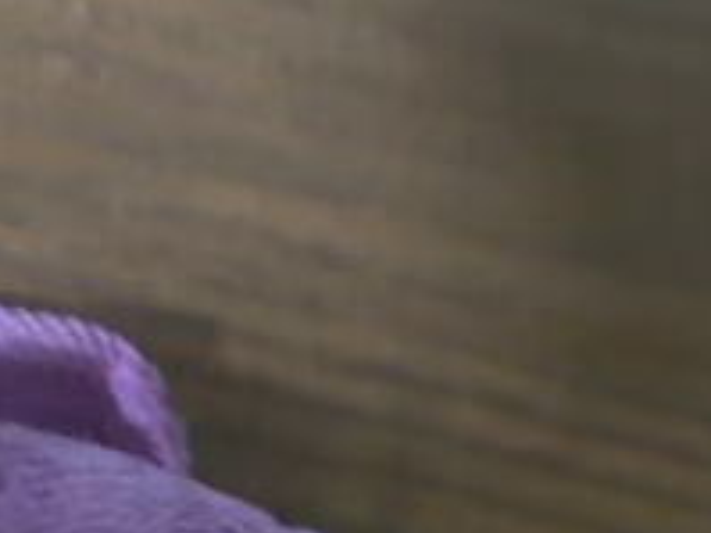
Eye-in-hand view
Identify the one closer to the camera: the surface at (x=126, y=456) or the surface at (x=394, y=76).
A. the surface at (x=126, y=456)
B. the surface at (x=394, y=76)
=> A. the surface at (x=126, y=456)
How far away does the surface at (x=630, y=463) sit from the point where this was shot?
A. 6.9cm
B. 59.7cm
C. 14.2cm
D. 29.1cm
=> C. 14.2cm
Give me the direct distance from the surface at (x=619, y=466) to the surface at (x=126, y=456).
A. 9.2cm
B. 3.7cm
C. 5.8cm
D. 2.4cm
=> C. 5.8cm
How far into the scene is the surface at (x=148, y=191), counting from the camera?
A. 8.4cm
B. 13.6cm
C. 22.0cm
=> B. 13.6cm
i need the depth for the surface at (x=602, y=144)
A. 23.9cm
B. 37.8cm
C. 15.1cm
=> C. 15.1cm
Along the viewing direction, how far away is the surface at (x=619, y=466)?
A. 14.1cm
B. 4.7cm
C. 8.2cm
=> A. 14.1cm
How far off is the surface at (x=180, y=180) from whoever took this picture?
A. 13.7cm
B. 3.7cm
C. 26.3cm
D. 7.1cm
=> A. 13.7cm
